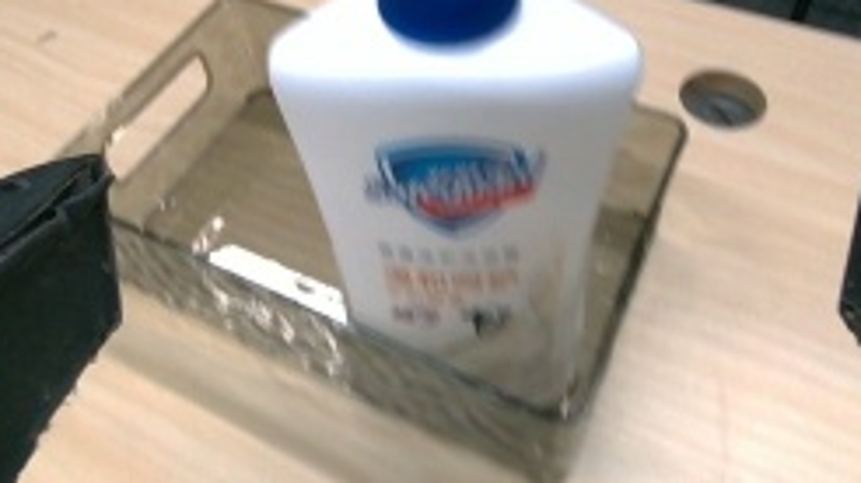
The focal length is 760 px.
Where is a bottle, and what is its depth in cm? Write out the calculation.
Position in the image: (456, 78)
Edges: (302, 17), (630, 90)
Size in pixels = √((630 - 302)² + (90 - 17)²) = 336 px
Actual size ≈ 9.1 cm
Distance from the camera = focal length × actual size / size in pixels = 760 × 9.1 / 336 = 20.6 cm
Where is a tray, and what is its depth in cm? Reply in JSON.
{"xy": [218, 229], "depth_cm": 41.8}
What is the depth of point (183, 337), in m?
0.376
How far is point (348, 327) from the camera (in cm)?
28.7
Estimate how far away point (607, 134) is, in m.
0.206
